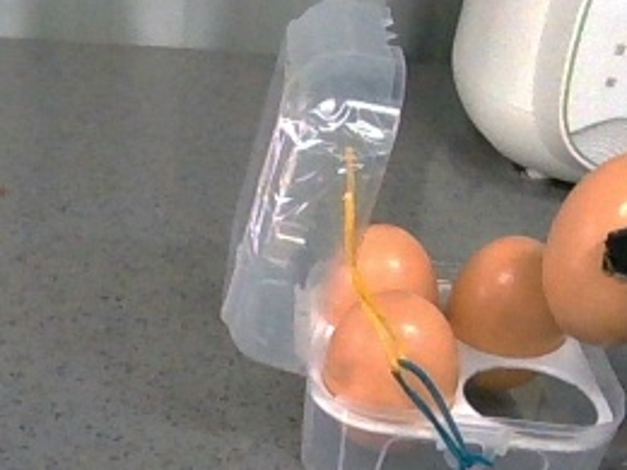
Looking through the camera, the spot at pixel [285, 451] is about 330 mm away.
Measured from the camera, the closer of the spot at pixel [413, 357] and the spot at pixel [172, 321] is the spot at pixel [413, 357].
The estimated depth of the spot at pixel [430, 331] from the camera is 303 mm.
